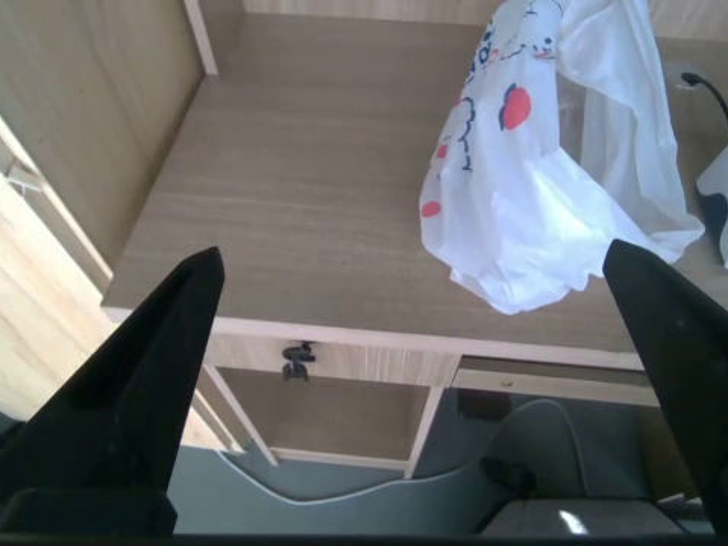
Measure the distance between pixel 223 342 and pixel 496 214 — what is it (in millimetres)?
302

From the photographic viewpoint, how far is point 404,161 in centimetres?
53.8

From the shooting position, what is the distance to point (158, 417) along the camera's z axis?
9.3 centimetres

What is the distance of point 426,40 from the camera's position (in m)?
0.67

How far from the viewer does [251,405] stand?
796 mm

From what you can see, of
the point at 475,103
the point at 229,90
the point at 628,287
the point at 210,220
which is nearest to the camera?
the point at 628,287

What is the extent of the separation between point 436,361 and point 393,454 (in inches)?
20.78

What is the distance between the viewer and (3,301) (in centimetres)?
54.7

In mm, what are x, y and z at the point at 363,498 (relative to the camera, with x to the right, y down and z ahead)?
(-1, 462, 1015)

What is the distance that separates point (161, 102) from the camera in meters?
0.54

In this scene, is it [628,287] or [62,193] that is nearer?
[628,287]

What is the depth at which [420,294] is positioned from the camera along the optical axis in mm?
443

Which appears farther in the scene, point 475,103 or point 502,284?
point 475,103

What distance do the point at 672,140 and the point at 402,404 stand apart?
704 millimetres

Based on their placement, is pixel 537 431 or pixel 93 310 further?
pixel 537 431

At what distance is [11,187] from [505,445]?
3.274 ft

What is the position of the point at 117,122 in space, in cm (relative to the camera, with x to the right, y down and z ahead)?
(-23.1, -14.1, 47.1)

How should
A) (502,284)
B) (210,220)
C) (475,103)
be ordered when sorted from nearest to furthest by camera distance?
(502,284) → (475,103) → (210,220)

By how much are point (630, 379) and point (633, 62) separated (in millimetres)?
309

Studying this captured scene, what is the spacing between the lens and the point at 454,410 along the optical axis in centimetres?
111.3

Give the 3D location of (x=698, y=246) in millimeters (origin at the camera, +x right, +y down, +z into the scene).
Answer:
(322, -25, 480)

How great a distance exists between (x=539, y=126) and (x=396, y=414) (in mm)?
785

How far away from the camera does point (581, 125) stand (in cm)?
51.1
